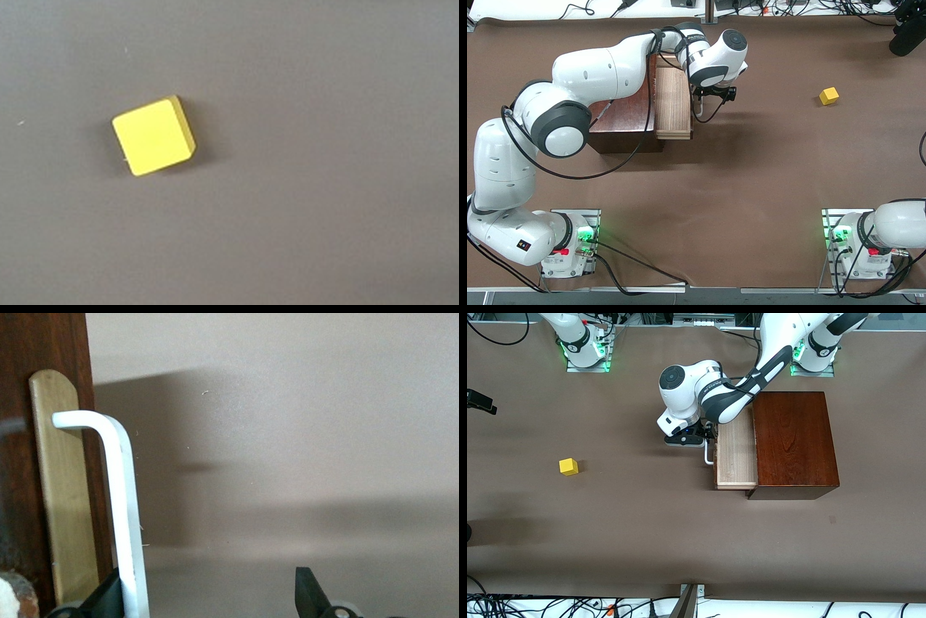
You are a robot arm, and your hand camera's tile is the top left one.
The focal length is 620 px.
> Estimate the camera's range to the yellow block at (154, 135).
About 49.0 cm.
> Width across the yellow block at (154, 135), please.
That'd be about 5.7 cm.
